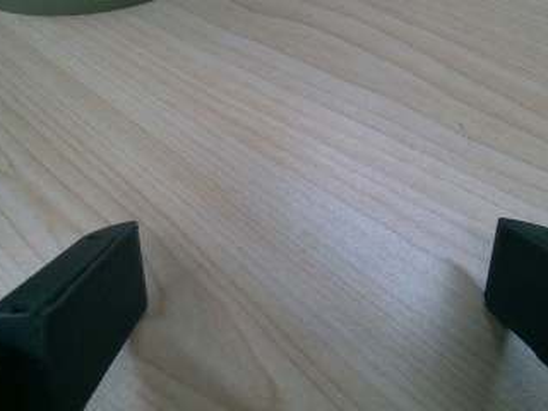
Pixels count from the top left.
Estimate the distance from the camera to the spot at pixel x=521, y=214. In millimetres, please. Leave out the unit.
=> 107
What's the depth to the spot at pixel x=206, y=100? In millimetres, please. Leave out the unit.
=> 130
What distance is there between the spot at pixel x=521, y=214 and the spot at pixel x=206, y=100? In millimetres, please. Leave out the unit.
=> 107
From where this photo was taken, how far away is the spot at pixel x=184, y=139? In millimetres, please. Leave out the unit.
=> 122
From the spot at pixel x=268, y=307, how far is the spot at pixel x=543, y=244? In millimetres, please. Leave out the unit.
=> 63
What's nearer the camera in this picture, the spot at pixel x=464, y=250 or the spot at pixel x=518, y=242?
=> spot at pixel x=518, y=242
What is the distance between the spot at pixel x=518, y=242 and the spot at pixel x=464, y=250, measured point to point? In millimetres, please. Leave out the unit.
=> 27
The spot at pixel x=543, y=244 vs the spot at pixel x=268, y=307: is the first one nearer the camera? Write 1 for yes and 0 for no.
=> 1
